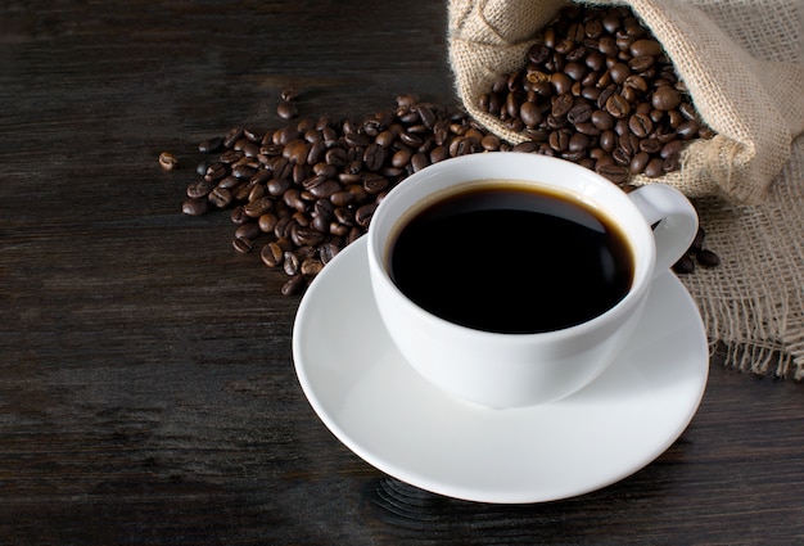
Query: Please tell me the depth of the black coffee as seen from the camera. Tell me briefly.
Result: Maybe 0.503 m.
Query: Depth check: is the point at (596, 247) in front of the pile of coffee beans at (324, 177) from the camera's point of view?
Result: yes
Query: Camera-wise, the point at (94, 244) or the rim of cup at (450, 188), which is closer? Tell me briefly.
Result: the rim of cup at (450, 188)
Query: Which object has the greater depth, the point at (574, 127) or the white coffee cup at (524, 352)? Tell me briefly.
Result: The point at (574, 127).
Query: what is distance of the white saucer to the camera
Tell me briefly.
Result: Roughly 0.493 m from the viewpoint.
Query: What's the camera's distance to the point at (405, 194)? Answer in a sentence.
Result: It's about 0.514 m away.
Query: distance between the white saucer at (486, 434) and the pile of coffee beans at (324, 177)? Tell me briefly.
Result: Roughly 0.202 m in a straight line.
